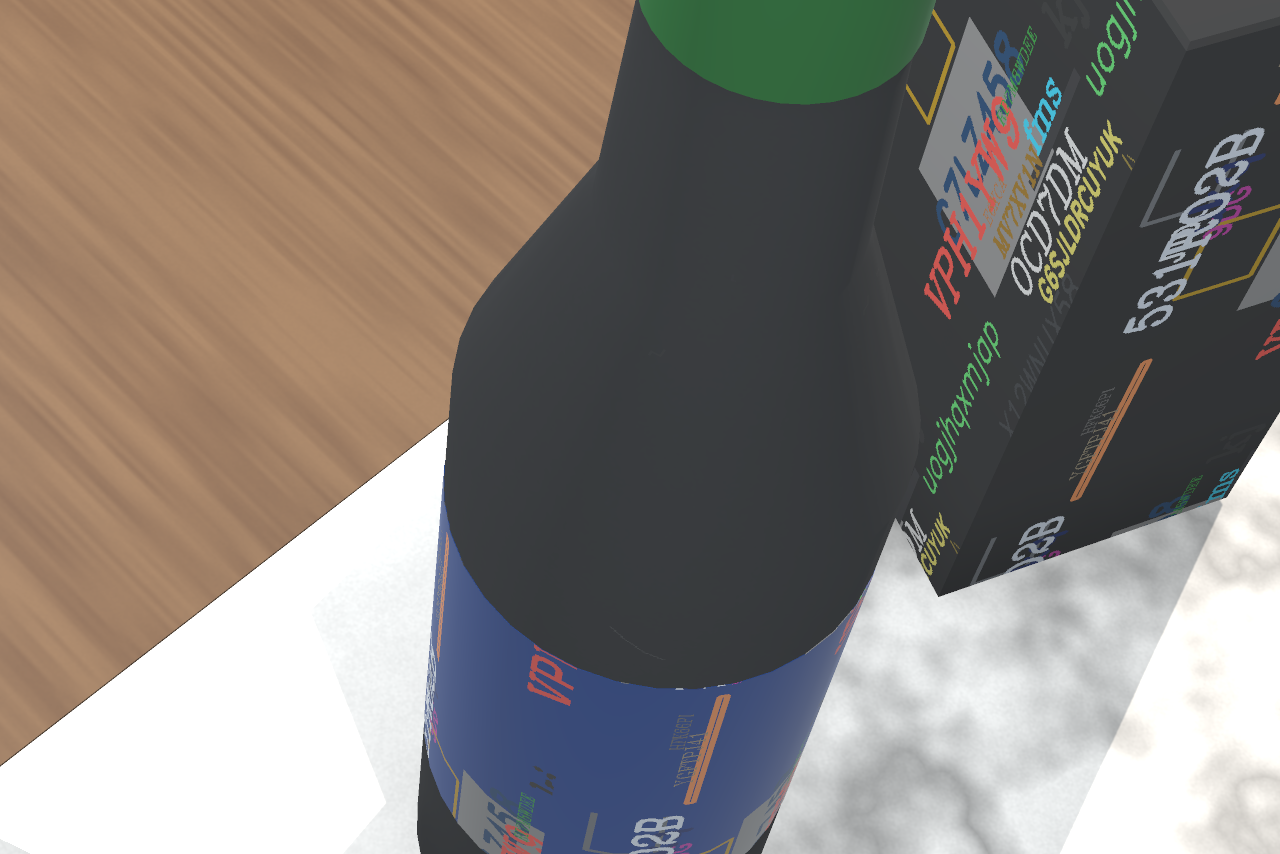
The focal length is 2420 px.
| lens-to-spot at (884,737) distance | 44 cm |
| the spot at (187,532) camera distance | 44 cm |
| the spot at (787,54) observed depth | 23 cm |
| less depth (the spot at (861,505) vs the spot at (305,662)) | the spot at (861,505) |
